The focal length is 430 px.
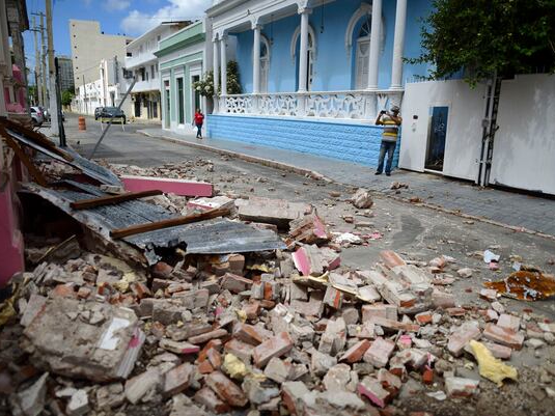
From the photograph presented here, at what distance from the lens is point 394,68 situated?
10.9m

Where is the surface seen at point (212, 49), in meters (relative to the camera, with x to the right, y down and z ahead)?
(-3.38, -8.21, 22.19)

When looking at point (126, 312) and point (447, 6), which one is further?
point (447, 6)

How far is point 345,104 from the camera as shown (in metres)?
12.5

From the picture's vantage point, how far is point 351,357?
3.08m

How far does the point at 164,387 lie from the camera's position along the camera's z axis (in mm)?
2701

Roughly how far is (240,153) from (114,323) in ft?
40.5

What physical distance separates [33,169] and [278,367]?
132 inches

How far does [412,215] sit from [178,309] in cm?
499

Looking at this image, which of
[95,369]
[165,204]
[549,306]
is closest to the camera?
[95,369]

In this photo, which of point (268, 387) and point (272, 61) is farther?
point (272, 61)

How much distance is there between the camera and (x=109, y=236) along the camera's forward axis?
12.9ft

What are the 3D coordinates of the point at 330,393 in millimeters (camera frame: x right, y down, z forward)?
(327, 1149, 2663)

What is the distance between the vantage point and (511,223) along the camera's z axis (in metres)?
6.61

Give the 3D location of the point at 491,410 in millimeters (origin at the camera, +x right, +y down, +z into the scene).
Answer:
(1332, 1261, 2691)

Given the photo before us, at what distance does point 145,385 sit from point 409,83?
31.4ft

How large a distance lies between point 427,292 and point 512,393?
1138mm

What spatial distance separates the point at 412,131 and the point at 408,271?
22.7ft

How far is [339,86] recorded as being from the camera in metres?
15.2

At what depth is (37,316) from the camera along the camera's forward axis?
113 inches

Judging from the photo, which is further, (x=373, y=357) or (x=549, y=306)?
(x=549, y=306)

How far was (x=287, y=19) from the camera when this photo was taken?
17.8m

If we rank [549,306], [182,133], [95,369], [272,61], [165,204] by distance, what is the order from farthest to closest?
[182,133]
[272,61]
[165,204]
[549,306]
[95,369]
